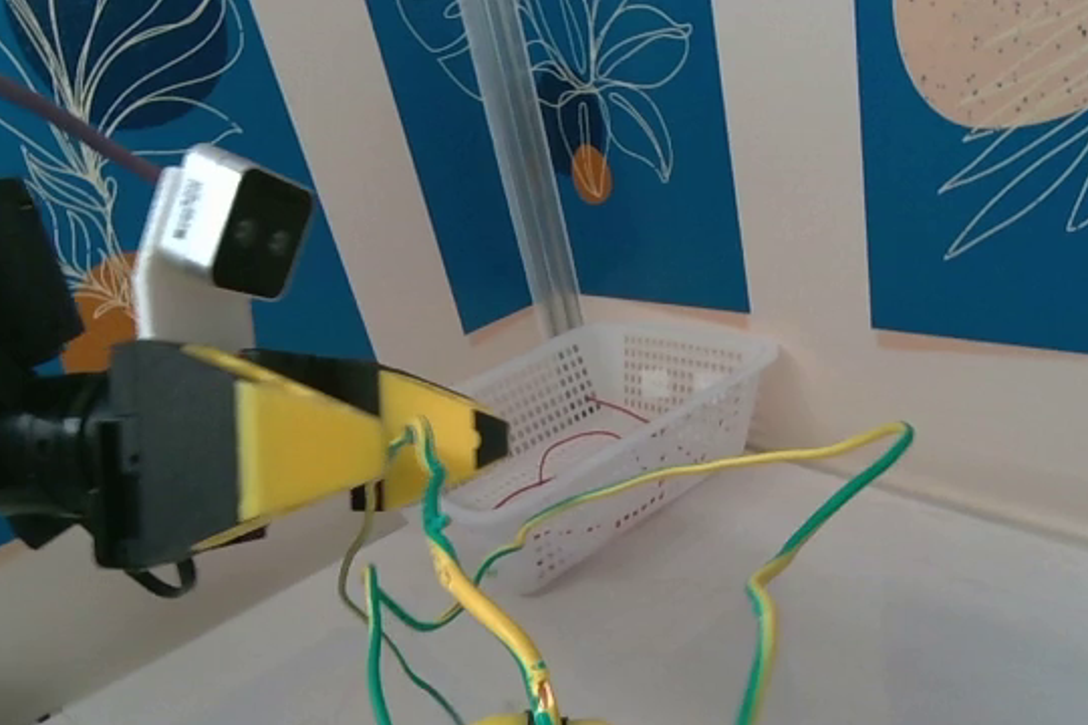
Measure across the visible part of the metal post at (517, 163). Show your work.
Actual size ≈ 5.2 cm
Opposite edges: (501, 167), (548, 157)
Size in pixels = √((548 − 501)² + (167 − 157)²) = 48 px
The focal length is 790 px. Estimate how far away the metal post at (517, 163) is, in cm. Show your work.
Distance = focal length × actual size ÷ size in pixels = 790 × 5.2 ÷ 48 = 85.6 cm
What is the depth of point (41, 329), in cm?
27.3
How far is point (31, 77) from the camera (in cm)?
59.7
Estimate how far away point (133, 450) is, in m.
0.21
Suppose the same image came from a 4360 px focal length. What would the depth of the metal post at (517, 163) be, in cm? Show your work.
Distance = focal length × actual size ÷ size in pixels = 4360 × 5.2 ÷ 48 = 472.3 cm
